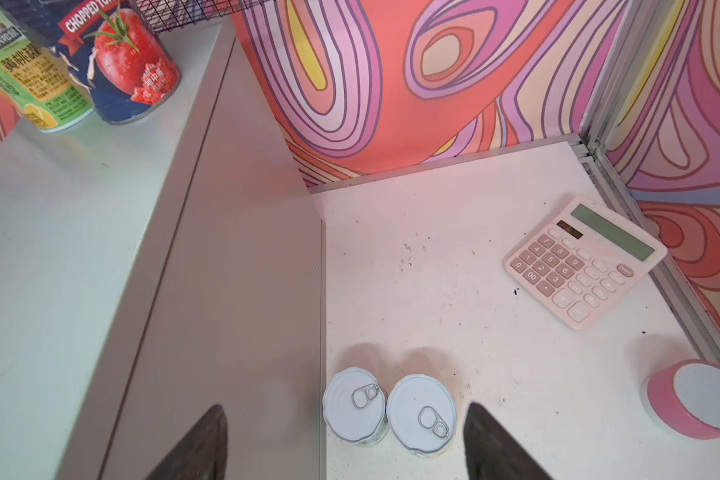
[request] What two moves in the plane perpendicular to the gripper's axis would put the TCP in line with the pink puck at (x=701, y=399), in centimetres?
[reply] 34.4 centimetres right and 17.7 centimetres down
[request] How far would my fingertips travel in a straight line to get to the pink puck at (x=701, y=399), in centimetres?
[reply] 41.3 centimetres
